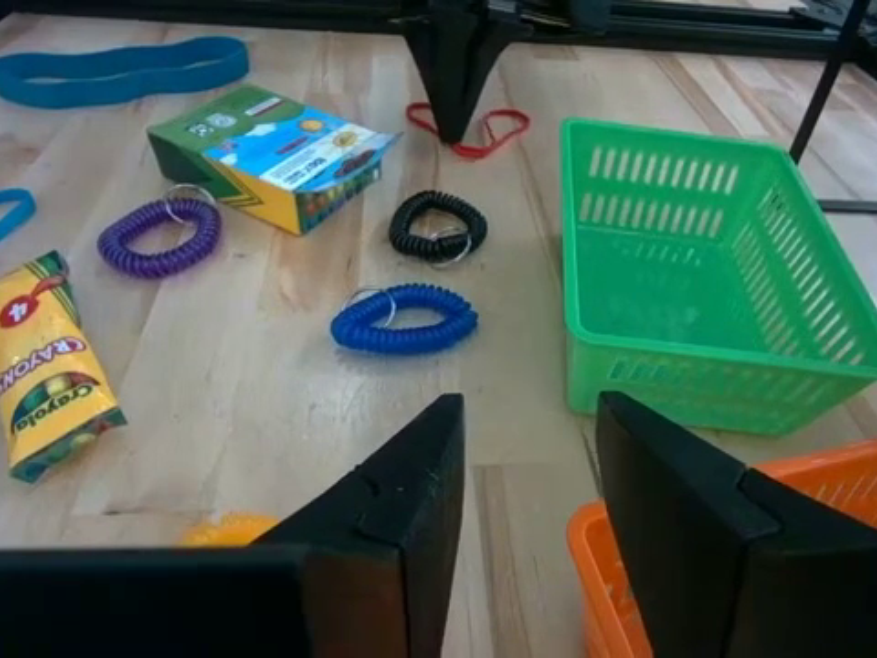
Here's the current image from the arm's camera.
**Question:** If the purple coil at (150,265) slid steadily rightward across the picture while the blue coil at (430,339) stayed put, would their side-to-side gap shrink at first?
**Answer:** yes

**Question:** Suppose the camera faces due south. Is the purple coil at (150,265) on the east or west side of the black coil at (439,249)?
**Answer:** east

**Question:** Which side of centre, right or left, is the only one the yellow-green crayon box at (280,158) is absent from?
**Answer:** right

